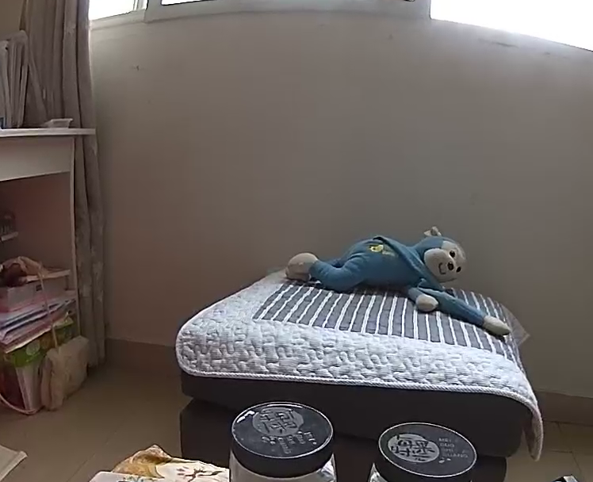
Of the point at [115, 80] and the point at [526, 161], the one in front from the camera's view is the point at [526, 161].
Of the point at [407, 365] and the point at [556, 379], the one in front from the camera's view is the point at [407, 365].
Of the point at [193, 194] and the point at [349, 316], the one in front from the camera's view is the point at [349, 316].
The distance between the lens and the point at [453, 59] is 113.9 cm.
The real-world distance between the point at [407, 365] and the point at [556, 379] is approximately 79.3 cm.
